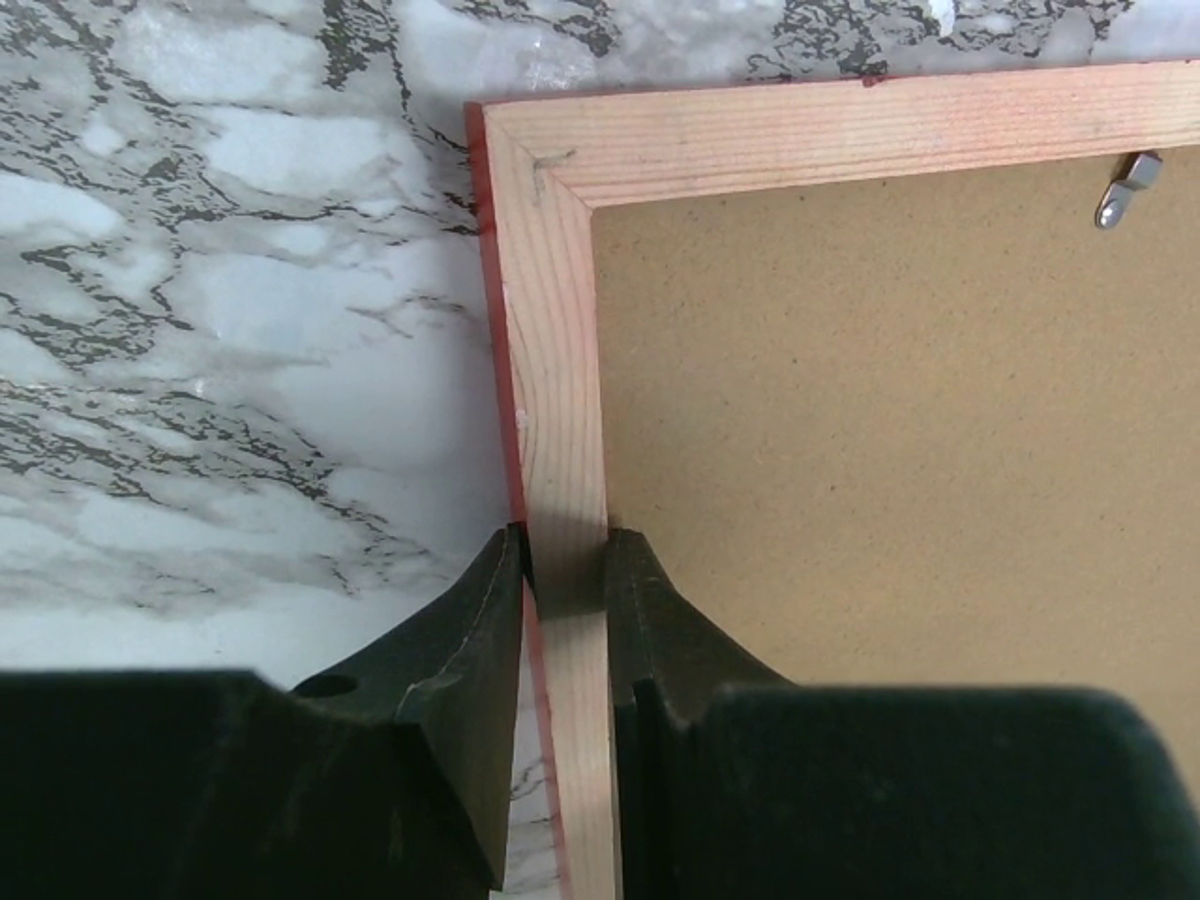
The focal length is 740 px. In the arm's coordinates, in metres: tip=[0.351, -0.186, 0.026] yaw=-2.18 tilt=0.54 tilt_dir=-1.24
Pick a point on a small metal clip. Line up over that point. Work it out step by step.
Small metal clip: at (1144, 167)
Where the gripper would land: (563, 534)
Error right in the image ≈ 0.125 m
Error up in the image ≈ 0.070 m
Image right, in the arm's axes = (cos(yaw), sin(yaw)) = (cos(-2.18), sin(-2.18)) = (-0.572, -0.820)
Image up, in the arm's axes = (-sin(yaw), cos(yaw)) = (0.820, -0.572)
Move = error right · image right + error up · image up = 0.125 · (-0.572, -0.820) + 0.070 · (0.820, -0.572) = (-0.014, -0.143) m
Goal = tip + move = (0.351, -0.186) + (-0.014, -0.143) = (0.337, -0.329) m
Distance to move = √((-0.014)² + (-0.143)²) = 0.144 m
Lined up to begin with (within 0.02 m)? 0.144 ≥ 0.02, so no
